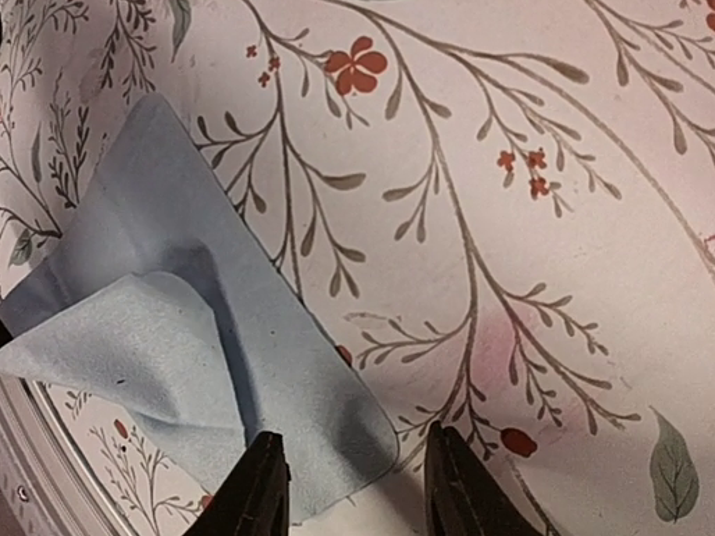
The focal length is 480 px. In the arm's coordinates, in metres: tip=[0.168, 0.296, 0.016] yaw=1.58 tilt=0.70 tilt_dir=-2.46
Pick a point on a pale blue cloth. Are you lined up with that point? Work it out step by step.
Pale blue cloth: pixel (157, 216)
Going straight down, the gripper lands at: (375, 435)
Gap right in the picture ≈ -0.071 m
Gap up in the picture ≈ 0.055 m
Picture right, in the arm's axes = (cos(yaw), sin(yaw)) = (cos(1.58), sin(1.58)) = (-0.009, 1.000)
Picture up, in the arm's axes = (-sin(yaw), cos(yaw)) = (-1.000, -0.009)
Move = gap right × picture right + gap up × picture up = -0.071 × (-0.009, 1.000) + 0.055 × (-1.000, -0.009) = (-0.054, -0.071) m
Target = tip + move = (0.168, 0.296) + (-0.054, -0.071) = (0.114, 0.225) m
Length of the move = √((-0.054)² + (-0.071)²) = 0.089 m
Lined up (within 0.02 m)? 0.089 ≥ 0.02, so no
